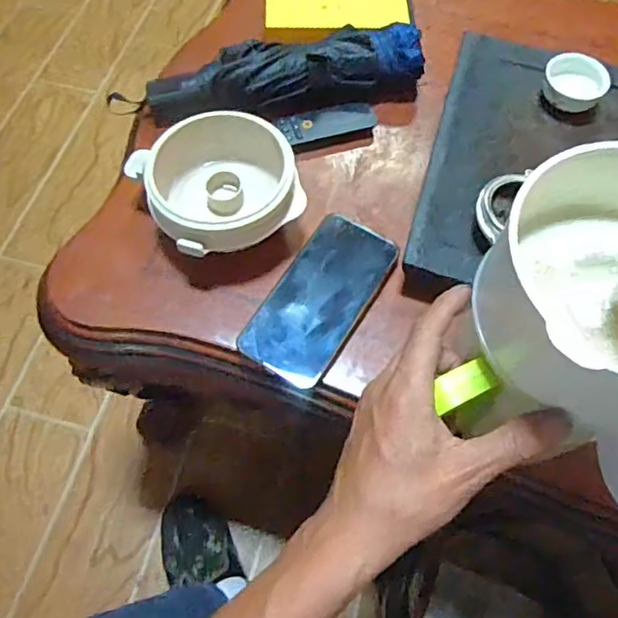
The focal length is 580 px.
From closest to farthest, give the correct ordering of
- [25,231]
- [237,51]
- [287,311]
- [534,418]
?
[534,418], [287,311], [237,51], [25,231]

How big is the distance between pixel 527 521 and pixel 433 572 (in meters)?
0.135

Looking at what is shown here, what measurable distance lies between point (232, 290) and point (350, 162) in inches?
6.80

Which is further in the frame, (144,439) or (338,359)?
(144,439)

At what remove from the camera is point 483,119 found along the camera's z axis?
0.539 metres

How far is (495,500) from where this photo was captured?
74.7 centimetres

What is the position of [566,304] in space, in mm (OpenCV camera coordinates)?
(144, -3, 326)

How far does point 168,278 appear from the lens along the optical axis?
1.646 ft

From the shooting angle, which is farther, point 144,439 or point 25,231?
point 25,231

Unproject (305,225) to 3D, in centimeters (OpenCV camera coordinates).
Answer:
(-0.4, -7.6, 52.5)

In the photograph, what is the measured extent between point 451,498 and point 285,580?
0.097m

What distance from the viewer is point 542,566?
723 mm

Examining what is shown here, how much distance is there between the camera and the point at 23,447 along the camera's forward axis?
0.896 meters

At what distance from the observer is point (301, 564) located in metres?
0.312

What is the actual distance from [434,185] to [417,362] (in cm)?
22.7

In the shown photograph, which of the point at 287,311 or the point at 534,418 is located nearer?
the point at 534,418

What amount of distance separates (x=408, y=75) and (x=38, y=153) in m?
0.808

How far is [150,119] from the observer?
569mm

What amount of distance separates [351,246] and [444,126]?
0.493 ft

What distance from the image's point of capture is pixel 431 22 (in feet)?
2.174

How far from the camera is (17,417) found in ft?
3.002

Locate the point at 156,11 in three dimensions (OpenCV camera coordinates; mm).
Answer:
(-340, -665, 1276)

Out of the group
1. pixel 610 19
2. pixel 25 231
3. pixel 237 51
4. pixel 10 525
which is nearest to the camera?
pixel 237 51
